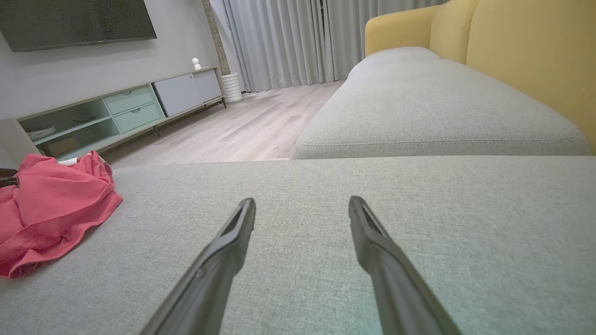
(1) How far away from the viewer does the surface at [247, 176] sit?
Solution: 32 cm
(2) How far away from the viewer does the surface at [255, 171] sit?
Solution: 33 cm
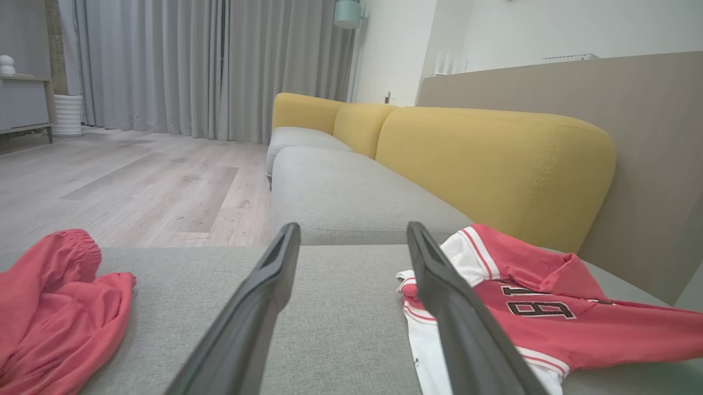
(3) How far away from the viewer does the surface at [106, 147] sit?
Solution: 216 cm
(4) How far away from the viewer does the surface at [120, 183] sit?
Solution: 150 cm
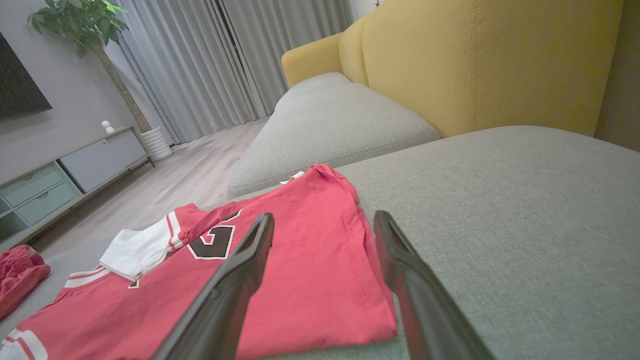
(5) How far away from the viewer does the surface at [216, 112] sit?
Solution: 355 cm
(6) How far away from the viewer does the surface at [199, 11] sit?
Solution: 297 cm
